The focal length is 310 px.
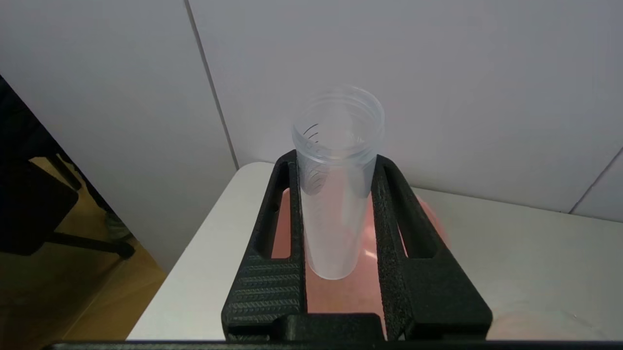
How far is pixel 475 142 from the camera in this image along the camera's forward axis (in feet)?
1.024

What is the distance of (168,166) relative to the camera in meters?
0.491

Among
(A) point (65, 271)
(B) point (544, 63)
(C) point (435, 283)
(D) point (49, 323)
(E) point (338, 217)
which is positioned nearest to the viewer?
(C) point (435, 283)

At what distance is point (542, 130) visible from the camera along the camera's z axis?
28.3cm

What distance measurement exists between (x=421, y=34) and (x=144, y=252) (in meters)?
1.266

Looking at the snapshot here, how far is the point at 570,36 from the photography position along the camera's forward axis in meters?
0.228

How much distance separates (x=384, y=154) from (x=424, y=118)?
0.064 meters

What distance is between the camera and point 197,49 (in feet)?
1.052

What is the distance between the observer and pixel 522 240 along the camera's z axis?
31.8 cm

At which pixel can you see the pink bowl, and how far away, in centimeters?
(340, 297), 28.3 centimeters

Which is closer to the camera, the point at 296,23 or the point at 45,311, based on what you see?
the point at 296,23

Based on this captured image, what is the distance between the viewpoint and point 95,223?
4.252 feet

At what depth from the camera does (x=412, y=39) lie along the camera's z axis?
25.9 centimetres

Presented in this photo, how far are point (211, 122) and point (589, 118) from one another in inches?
15.06

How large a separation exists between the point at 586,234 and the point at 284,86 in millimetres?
344

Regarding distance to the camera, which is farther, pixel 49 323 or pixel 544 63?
pixel 49 323

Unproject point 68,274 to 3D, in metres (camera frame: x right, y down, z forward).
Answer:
(-0.913, 0.387, 1.182)

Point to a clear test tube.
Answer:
[331, 214]

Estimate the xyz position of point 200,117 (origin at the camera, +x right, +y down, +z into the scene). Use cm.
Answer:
(-13.4, -6.9, 39.2)
